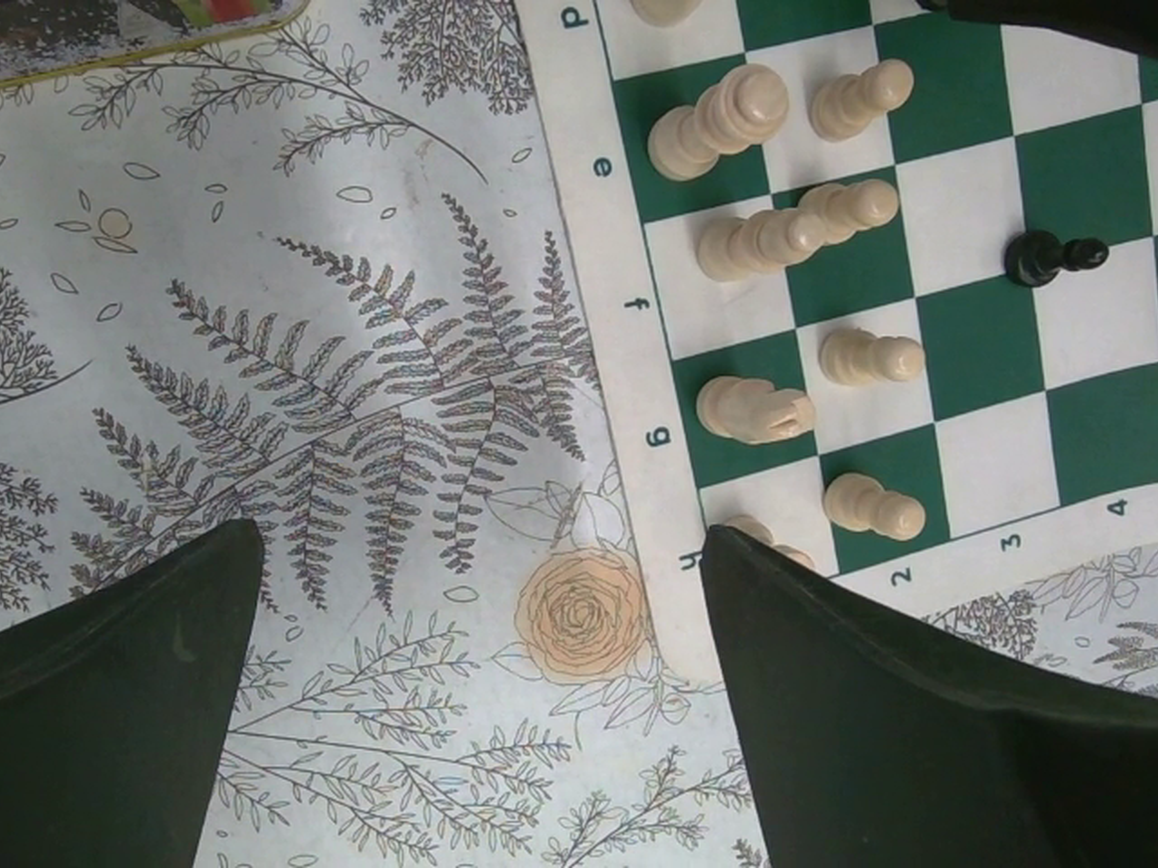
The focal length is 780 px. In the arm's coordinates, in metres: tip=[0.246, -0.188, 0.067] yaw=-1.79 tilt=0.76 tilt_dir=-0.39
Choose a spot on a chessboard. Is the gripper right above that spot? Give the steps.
Chessboard: pixel (1064, 442)
Spot straight below the gripper: (452, 484)
Offset right in the image ≈ 0.184 m
Offset up in the image ≈ 0.009 m
Image right, in the arm's axes = (cos(yaw), sin(yaw)) = (cos(-1.79), sin(-1.79)) = (-0.217, -0.976)
Image up, in the arm's axes = (-sin(yaw), cos(yaw)) = (0.976, -0.217)
Move = offset right × image right + offset up × image up = 0.184 × (-0.217, -0.976) + 0.009 × (0.976, -0.217) = (-0.031, -0.182) m
Target = tip + move = (0.246, -0.188) + (-0.031, -0.182) = (0.215, -0.370) m
Length of the move = √((-0.031)² + (-0.182)²) = 0.185 m
Lined up (within 0.02 m)? 0.185 ≥ 0.02, so no
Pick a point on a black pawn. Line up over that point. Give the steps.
Black pawn: pixel (1037, 257)
Spot straight below the gripper: (452, 484)
Offset right in the image ≈ 0.162 m
Offset up in the image ≈ 0.062 m
Image right, in the arm's axes = (cos(yaw), sin(yaw)) = (cos(-1.79), sin(-1.79)) = (-0.217, -0.976)
Image up, in the arm's axes = (-sin(yaw), cos(yaw)) = (0.976, -0.217)
Move = offset right × image right + offset up × image up = 0.162 × (-0.217, -0.976) + 0.062 × (0.976, -0.217) = (0.025, -0.172) m
Target = tip + move = (0.246, -0.188) + (0.025, -0.172) = (0.271, -0.360) m
Length of the move = √(0.025² + (-0.172)²) = 0.174 m
Lined up before the move (within 0.02 m)? 0.174 ≥ 0.02, so no
